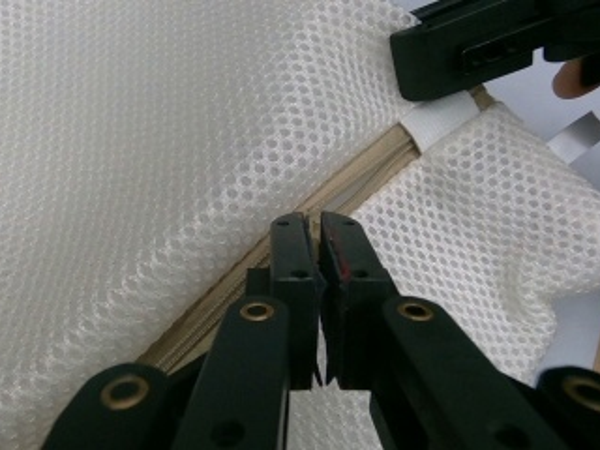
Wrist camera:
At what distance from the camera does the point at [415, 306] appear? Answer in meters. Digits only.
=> 0.073
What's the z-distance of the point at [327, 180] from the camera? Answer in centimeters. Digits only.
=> 14.3
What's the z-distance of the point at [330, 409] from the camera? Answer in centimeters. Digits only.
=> 10.9
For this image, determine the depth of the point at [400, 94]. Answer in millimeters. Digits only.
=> 165
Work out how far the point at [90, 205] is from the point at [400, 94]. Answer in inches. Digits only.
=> 5.0
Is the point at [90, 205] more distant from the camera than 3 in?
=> yes
